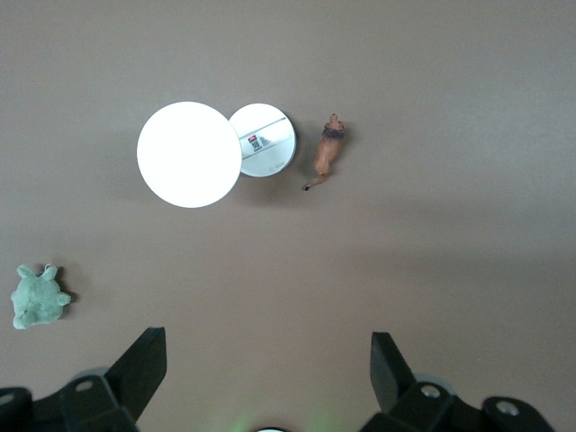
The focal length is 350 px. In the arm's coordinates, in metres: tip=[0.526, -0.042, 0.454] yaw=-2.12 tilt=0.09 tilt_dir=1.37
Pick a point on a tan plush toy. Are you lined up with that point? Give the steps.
Tan plush toy: at (333, 135)
Where the gripper would land: (306, 224)
Gap right in the image ≈ 0.044 m
Gap up in the image ≈ 0.144 m
Image right, in the arm's axes = (cos(yaw), sin(yaw)) = (cos(-2.12), sin(-2.12)) = (-0.522, -0.853)
Image up, in the arm's axes = (-sin(yaw), cos(yaw)) = (0.853, -0.522)
Move = gap right * image right + gap up * image up = 0.044 * (-0.522, -0.853) + 0.144 * (0.853, -0.522) = (0.100, -0.113) m
New position = tip + move = (0.526, -0.042) + (0.100, -0.113) = (0.626, -0.155) m
Length of the move = sqrt(0.100^2 + (-0.113)^2) = 0.151 m
Lined up (within 0.02 m)? 0.151 >= 0.02, so no
